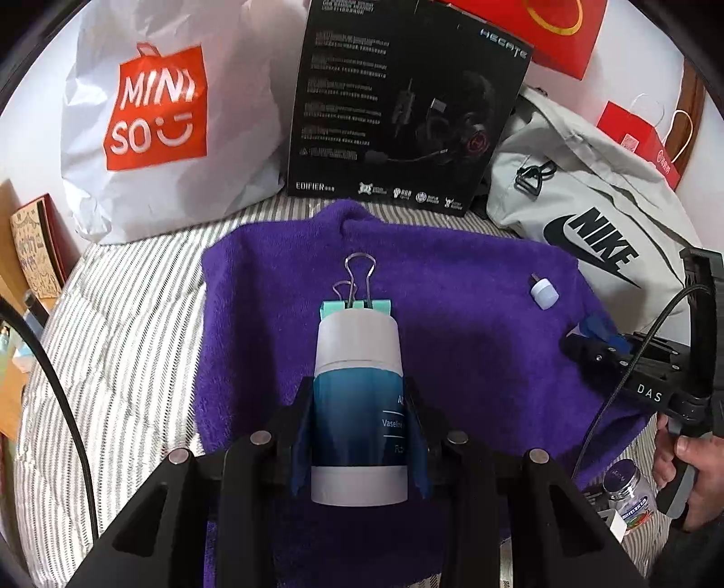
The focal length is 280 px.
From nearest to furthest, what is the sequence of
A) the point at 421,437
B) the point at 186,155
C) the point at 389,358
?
1. the point at 421,437
2. the point at 389,358
3. the point at 186,155

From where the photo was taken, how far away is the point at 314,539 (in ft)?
0.321

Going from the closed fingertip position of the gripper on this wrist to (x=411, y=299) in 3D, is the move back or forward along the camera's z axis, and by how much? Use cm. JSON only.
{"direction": "forward", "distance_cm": 6.9}

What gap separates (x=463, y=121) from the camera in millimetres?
208

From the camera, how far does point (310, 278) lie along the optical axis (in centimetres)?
18.5

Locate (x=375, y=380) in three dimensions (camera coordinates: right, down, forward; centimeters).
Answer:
(0.6, 2.3, 9.4)

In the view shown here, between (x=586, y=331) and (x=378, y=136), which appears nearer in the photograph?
(x=586, y=331)

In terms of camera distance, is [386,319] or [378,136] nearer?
[386,319]

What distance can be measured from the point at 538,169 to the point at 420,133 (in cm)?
14.7

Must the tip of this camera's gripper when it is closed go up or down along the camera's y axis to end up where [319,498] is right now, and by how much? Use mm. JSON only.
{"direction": "down", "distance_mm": 26}

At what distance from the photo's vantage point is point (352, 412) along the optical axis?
0.088m

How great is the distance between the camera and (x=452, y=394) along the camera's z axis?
15.9 cm

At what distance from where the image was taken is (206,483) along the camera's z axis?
0.202 feet

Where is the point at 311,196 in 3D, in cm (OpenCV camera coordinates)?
(-4.9, -12.3, 27.0)

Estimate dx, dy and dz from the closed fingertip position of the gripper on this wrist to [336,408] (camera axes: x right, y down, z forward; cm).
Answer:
(-0.7, -0.3, -4.1)

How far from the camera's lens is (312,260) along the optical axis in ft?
0.602

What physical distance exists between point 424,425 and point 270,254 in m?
0.143

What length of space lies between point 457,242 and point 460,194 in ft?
0.359

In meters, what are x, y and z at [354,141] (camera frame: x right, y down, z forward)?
(-0.003, -0.161, 0.225)

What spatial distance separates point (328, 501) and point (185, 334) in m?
0.141

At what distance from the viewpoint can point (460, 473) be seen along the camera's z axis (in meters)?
0.061

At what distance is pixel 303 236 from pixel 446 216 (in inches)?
7.76

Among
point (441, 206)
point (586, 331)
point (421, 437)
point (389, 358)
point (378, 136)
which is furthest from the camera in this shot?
point (441, 206)

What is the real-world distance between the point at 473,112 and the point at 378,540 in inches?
13.24

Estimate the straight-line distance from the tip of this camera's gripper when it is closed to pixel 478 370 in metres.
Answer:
0.091

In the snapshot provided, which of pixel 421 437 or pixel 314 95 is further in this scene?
pixel 314 95

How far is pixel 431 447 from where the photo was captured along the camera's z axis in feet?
0.233
